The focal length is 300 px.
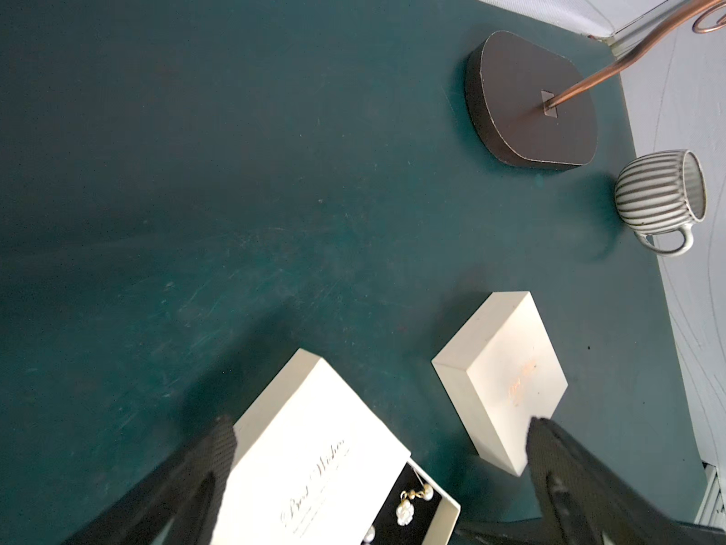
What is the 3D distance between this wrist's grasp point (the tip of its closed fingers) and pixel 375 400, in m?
0.111

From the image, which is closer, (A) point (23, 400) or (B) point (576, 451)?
(B) point (576, 451)

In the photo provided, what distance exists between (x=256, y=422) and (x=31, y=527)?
8.6 cm

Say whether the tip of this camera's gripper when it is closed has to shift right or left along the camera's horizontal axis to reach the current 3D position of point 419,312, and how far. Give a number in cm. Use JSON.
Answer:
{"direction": "right", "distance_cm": 3.6}

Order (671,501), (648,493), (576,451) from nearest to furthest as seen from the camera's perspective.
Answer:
(576,451) < (648,493) < (671,501)

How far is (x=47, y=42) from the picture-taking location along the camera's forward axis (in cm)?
14.0

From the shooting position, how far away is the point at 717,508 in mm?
504

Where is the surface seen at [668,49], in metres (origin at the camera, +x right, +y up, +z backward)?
(0.476, 0.325, -0.434)

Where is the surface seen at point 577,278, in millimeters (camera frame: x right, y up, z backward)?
(249, -7, -336)

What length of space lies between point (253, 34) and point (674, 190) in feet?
1.532

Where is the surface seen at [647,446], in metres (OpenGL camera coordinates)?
(0.387, -0.221, -0.391)

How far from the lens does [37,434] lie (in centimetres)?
13.1

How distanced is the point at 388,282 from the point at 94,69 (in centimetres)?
18.3

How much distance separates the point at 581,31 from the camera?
0.401m

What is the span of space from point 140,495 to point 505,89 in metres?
0.331

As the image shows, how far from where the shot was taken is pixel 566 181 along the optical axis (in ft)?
1.122

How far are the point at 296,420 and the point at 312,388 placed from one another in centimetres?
1.4

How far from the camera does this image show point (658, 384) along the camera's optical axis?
426 millimetres

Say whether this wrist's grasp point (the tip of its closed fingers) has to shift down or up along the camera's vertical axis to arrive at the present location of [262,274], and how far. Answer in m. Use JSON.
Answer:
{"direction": "up", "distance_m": 0.048}

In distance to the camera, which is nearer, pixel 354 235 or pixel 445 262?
pixel 354 235

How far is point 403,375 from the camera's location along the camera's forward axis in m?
0.214

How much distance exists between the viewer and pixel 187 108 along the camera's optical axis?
0.164 m

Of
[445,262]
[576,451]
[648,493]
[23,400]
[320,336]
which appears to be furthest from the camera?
[648,493]

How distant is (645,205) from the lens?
1.195 ft

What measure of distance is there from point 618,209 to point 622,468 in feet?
1.018

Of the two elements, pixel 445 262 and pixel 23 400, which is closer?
pixel 23 400

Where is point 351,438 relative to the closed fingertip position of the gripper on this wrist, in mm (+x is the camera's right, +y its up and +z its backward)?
(-12, -29, -59)
